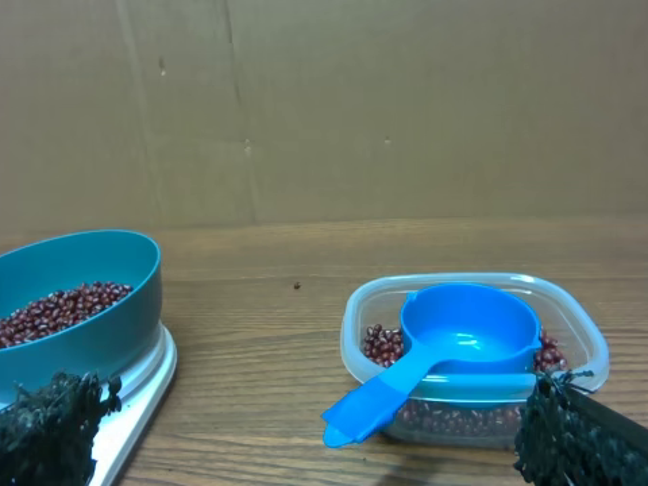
**Question:** The spot at (61, 459) or the spot at (394, 263): which one is farther away from the camera?
**Answer:** spot at (394, 263)

**Question:** Judging from the image, how far is the spot at (551, 51) from the spot at (550, 288)? (Unit: centimetres) Leave out the unit.
**Answer:** 34.1

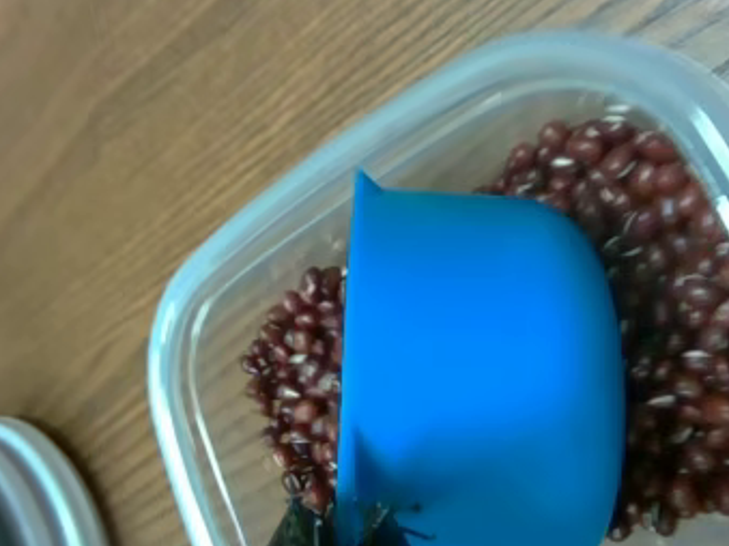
**Question:** The spot at (52, 78) or the spot at (704, 413): which one is farther away from the camera?
**Answer:** spot at (52, 78)

**Question:** Judging from the image, how far is the spot at (704, 413) from the spot at (650, 308)? (Unit: centimetres) Leave out the unit.
**Answer:** 2.4

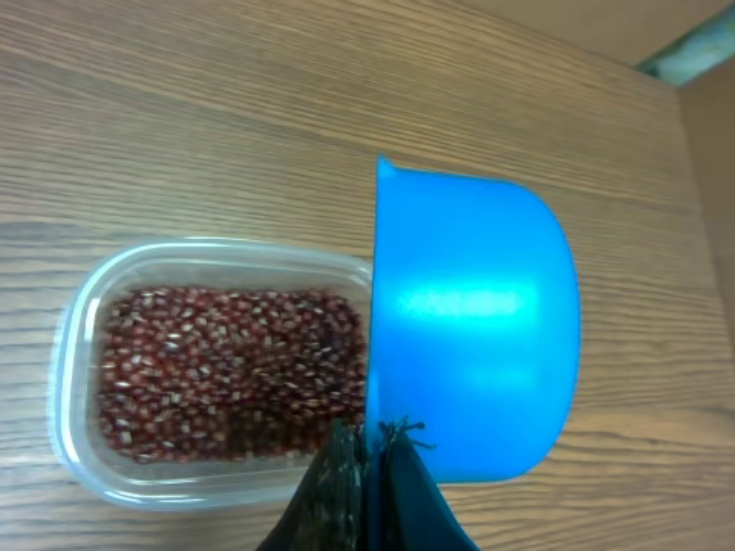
**Question:** The spot at (558, 40) or the spot at (496, 323): which one is farther away from the camera?
**Answer:** spot at (558, 40)

**Question:** Judging from the image, how far is the spot at (672, 481) from the spot at (564, 459)? (Unit: centimetres) Leave out the unit.
**Answer:** 12.4

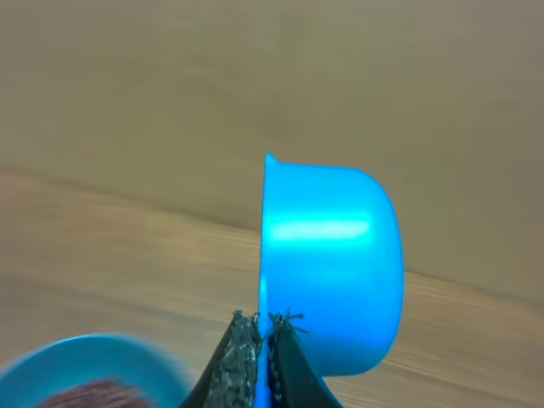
**Question:** The spot at (129, 316) or the spot at (374, 291): which one is farther away from the camera?
**Answer:** spot at (129, 316)

**Question:** Judging from the image, how far is the spot at (374, 291) from the spot at (385, 255)? (Unit: centimetres) Leave out the unit.
**Answer:** 1.1

